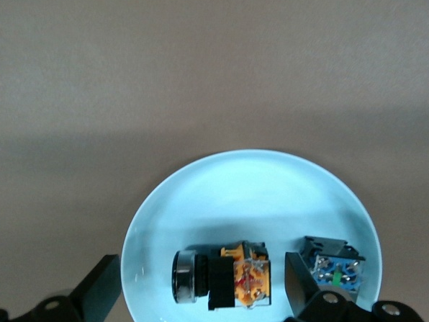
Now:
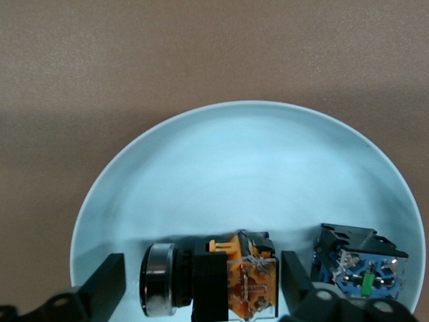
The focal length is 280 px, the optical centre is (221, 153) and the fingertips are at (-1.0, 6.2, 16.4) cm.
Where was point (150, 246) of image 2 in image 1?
[178, 252]
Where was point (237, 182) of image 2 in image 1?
[241, 204]
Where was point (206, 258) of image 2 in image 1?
[218, 261]
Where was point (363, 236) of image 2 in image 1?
[335, 245]
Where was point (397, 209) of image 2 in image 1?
[360, 226]
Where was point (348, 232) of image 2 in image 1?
[323, 242]
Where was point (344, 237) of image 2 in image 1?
[320, 245]
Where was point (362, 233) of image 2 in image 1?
[334, 243]
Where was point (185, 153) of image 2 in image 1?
[203, 183]
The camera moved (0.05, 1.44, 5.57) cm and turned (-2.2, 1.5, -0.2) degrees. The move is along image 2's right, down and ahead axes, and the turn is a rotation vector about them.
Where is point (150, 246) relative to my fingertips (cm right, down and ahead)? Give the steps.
Match in image 1: (178, 252)
Lens distortion: small
With the camera's turn undone = (178, 252) rotated by (2.2, -1.5, 0.2) degrees = (171, 240)
Disparity in x = 171 - 150 = 21 px
Pixels from centre = 171 - 221 = -50 px
Depth = (focal length * move right - pixels from centre * move ahead) / disparity = (280 * 0.05 - (-50) * 5.57) / 21 = (14 - (-278.5)) / 21 = 292.5 / 21 = 13.9 cm
Right of the camera = (x - centre x) * depth / focal length = (150 - 221) * 13.9 / 280 = -3.5 cm
Down from the camera = (y - centre y) * depth / focal length = (246 - 153) * 13.9 / 280 = 4.6 cm
From the fingertips = (right, down, depth) - fingertips = (-3.5, 4.6, 13.9) - (-1.0, 6.2, 16.4) = (-2.5, -1.6, -2.5) cm
Between the fingers? no
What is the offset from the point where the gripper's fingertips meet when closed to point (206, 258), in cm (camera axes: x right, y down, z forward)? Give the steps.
Match in image 1: (218, 261)
Lens distortion: small
With the camera's turn undone = (218, 261) rotated by (2.2, -1.5, 0.2) degrees = (210, 249)
Disparity in y = 249 - 258 = -9 px, too small to triangulate
Depth by eye ≈ 13.6 cm
Right of the camera = (x - centre x) * depth / focal length = (206 - 221) * 13.6 / 280 = -0.7 cm
Down from the camera = (y - centre y) * depth / focal length = (258 - 153) * 13.6 / 280 = 5.1 cm
From the fingertips = (right, down, depth) - fingertips = (-0.7, 5.1, 13.6) - (-1.0, 6.2, 16.4) = (0.3, -1.1, -2.8) cm
Between the fingers? maybe
